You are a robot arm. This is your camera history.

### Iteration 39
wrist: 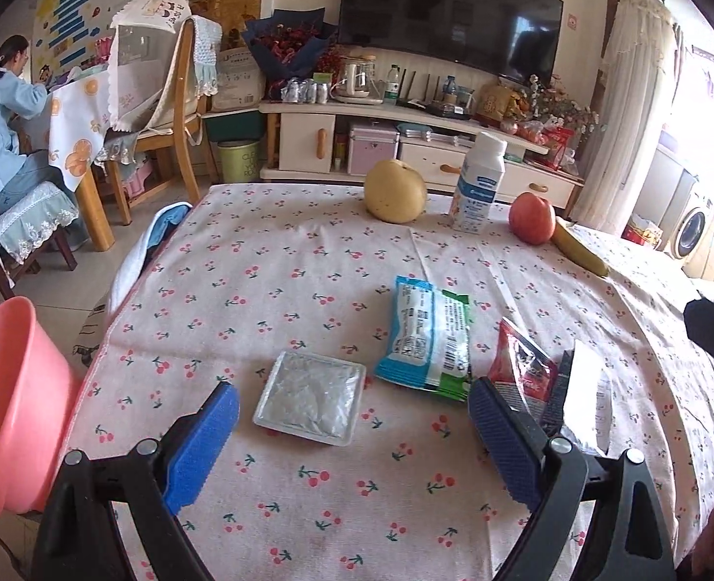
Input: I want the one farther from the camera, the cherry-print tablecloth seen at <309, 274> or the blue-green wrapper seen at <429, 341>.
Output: cherry-print tablecloth
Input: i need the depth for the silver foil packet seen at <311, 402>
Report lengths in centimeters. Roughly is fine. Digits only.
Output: 18

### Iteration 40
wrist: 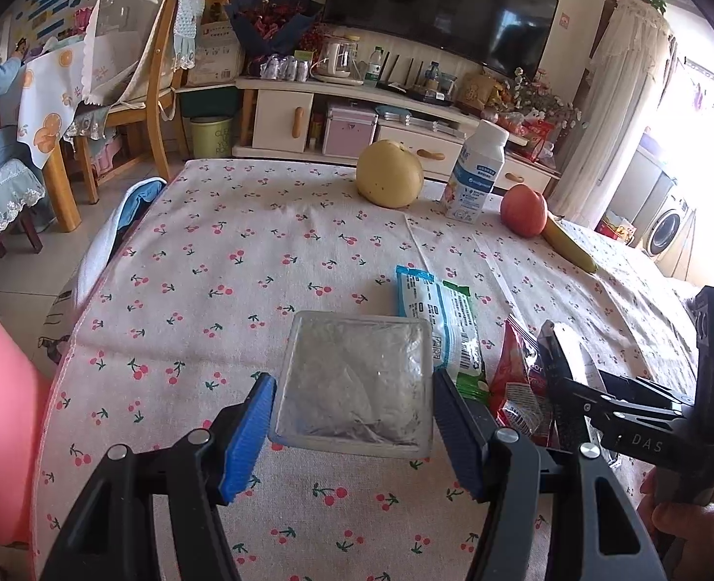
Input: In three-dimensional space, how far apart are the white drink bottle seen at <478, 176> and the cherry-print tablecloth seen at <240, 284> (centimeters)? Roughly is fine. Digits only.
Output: 29
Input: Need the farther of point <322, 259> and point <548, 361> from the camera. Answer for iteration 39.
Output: point <322, 259>
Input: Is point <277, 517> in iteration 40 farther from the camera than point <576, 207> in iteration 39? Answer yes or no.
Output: No.
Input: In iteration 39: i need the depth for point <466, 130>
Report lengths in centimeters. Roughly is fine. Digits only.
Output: 123
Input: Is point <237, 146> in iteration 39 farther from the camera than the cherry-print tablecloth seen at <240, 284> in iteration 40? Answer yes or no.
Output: Yes.
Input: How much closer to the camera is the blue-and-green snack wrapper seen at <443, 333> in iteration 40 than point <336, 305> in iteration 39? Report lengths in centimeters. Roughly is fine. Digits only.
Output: 6
